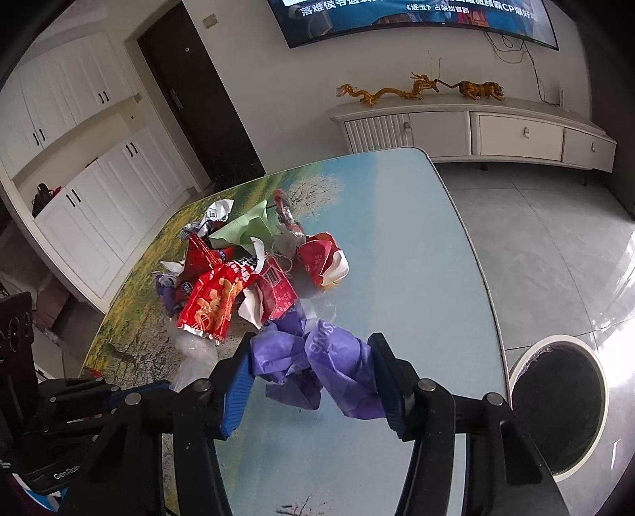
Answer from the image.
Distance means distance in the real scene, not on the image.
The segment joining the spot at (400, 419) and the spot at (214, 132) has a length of 245 cm.
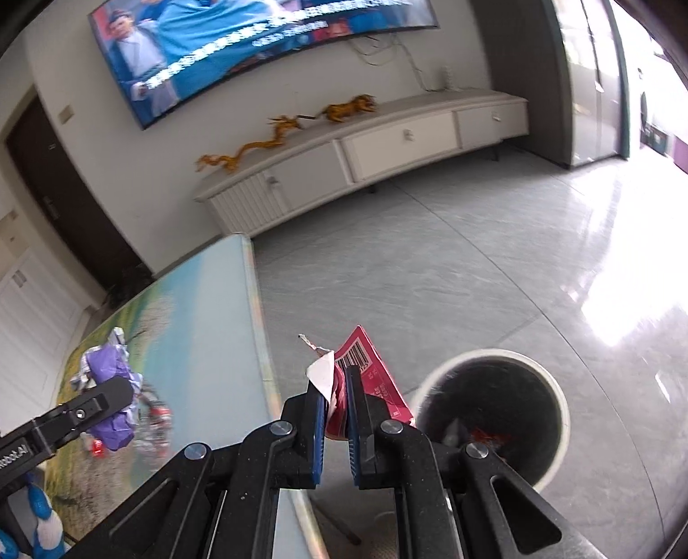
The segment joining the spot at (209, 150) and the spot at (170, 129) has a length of 23 cm.
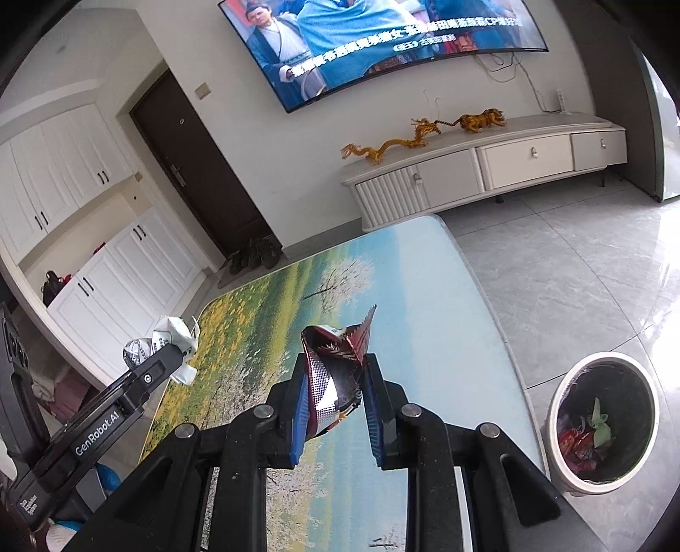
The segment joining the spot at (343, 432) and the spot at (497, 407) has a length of 15 cm.
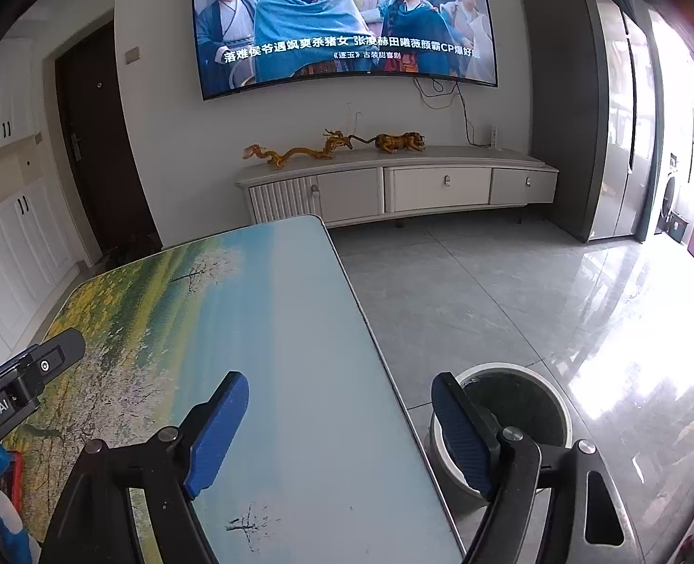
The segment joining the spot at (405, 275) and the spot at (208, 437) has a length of 111 cm.
